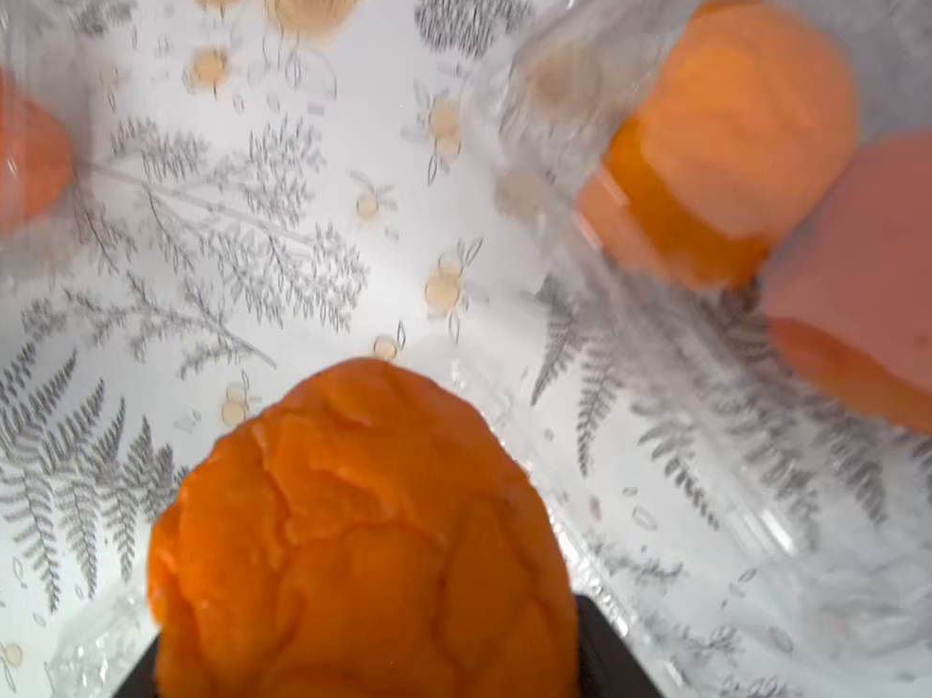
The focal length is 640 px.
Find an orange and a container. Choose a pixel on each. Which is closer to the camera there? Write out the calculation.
Orange: pixel (359, 581), depth ≈ 7.1 cm
Container: pixel (907, 533), depth ≈ 19.7 cm
Comparison: 7.1 < 19.7
Closer to the camera: orange
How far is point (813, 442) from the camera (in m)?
0.205
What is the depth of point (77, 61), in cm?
28.3
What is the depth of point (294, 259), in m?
0.251
